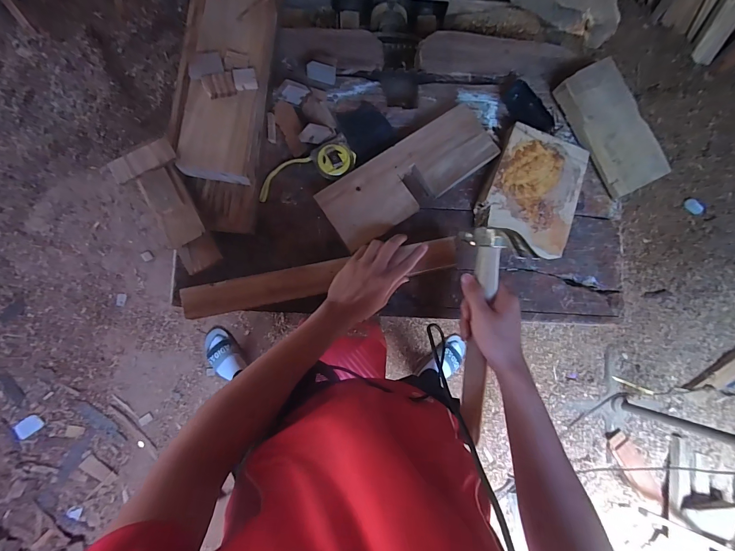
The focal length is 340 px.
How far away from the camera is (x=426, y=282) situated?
611 mm

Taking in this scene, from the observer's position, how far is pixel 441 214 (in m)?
0.624

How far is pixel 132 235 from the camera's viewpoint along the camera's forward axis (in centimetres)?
136.0

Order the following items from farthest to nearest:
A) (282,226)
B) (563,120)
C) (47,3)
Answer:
(47,3), (563,120), (282,226)

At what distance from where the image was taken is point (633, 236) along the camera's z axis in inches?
63.44

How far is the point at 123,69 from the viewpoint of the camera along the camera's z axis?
1390 mm

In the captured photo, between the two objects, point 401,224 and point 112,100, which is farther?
point 112,100

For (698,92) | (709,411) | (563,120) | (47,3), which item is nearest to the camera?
(563,120)

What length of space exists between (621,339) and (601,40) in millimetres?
1308

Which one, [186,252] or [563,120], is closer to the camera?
[186,252]

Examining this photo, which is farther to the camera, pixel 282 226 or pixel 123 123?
pixel 123 123

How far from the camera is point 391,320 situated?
1.450 m

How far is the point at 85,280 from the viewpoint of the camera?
1.310 m

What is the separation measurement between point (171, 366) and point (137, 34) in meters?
1.399

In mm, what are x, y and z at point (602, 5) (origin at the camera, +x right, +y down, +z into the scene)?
(482, -552, 690)

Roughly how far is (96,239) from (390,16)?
134.2 cm

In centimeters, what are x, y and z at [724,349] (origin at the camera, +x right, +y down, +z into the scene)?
(174.7, 36.0, 164.9)

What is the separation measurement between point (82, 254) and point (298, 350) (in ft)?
4.452

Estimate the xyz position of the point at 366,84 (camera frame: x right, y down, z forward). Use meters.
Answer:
(-0.002, -0.363, 0.641)

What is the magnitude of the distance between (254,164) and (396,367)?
1094mm

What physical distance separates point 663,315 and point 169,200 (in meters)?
2.022

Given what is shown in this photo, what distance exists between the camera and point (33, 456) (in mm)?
1230

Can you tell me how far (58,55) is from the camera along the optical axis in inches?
53.58
